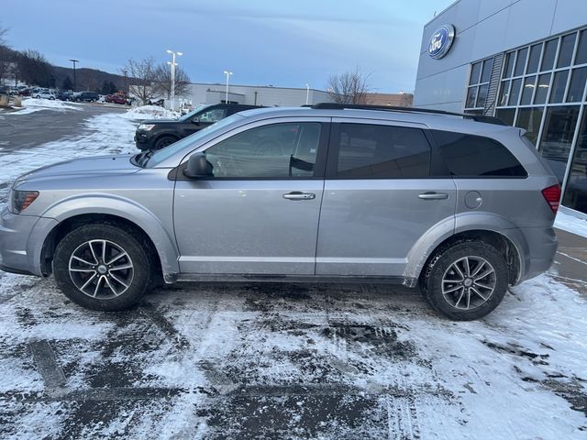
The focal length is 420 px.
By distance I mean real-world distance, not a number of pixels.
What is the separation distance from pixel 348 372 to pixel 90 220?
8.37 feet

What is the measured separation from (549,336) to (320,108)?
9.77 feet

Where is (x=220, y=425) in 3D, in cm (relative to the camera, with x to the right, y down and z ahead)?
(-44, 125, 254)

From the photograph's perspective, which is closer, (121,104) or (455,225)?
(455,225)

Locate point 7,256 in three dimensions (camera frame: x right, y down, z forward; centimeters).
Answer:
(-250, 32, 367)

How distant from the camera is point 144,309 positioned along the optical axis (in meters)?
3.89

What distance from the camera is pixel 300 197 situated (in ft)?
12.0

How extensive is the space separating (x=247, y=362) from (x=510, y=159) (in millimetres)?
2966

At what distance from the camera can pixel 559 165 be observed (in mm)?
9992

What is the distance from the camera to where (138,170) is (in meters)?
3.77

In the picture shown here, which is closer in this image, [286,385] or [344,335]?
[286,385]

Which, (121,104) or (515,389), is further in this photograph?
(121,104)

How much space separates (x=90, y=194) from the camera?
11.8 ft

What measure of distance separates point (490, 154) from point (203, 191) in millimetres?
2647

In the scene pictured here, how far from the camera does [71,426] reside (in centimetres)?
247

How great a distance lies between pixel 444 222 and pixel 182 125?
10.4 metres

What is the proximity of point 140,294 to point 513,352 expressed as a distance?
3.26 meters

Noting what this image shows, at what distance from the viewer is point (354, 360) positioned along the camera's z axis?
3264 millimetres

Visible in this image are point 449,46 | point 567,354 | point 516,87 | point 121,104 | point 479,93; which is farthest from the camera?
point 121,104

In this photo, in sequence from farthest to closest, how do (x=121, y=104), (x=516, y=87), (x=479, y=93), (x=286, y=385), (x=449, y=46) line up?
(x=121, y=104) → (x=449, y=46) → (x=479, y=93) → (x=516, y=87) → (x=286, y=385)

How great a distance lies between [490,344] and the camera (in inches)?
143

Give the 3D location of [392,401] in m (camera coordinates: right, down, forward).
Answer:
(0.67, 1.23, 2.84)

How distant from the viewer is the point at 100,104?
6456 centimetres
